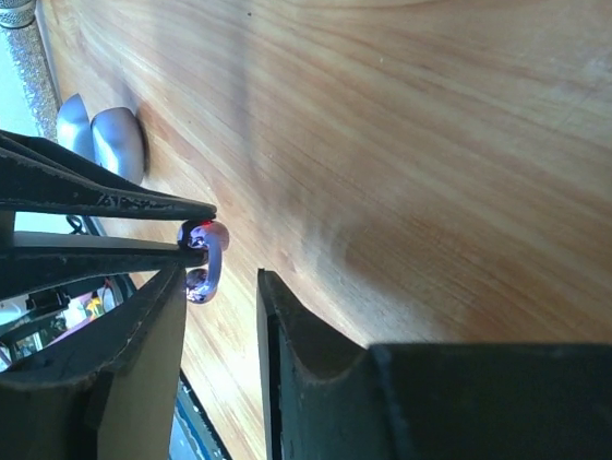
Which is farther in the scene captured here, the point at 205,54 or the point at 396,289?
the point at 205,54

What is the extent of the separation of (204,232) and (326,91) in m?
0.063

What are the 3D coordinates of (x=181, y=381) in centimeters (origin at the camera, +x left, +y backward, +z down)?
(12.6, -46.4, 15.4)

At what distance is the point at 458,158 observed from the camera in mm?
93

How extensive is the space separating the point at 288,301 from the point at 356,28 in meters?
0.062

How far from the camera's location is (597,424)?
34 mm

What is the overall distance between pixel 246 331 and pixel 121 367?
0.168 m

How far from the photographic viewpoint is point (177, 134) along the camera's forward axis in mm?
222

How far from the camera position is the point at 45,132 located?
54.8 centimetres

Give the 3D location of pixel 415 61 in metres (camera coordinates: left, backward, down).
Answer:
(-0.021, -0.093, -0.032)

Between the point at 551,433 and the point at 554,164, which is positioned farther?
the point at 554,164

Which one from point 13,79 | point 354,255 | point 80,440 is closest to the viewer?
point 80,440

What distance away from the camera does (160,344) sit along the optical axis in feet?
0.329

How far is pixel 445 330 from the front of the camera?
11.4cm

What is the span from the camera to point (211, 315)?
0.918 feet

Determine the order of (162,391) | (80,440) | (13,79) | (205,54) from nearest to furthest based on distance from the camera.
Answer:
(80,440)
(162,391)
(205,54)
(13,79)

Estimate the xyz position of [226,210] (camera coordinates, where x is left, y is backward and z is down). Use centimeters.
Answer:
(3.5, -20.2, -0.9)

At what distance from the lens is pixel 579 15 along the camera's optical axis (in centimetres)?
6.9

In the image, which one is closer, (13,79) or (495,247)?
(495,247)

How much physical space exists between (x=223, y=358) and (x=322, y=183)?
0.192 meters

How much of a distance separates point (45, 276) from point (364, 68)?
0.102 meters

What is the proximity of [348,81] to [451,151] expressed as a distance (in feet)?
0.101

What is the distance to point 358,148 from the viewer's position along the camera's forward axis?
116 millimetres
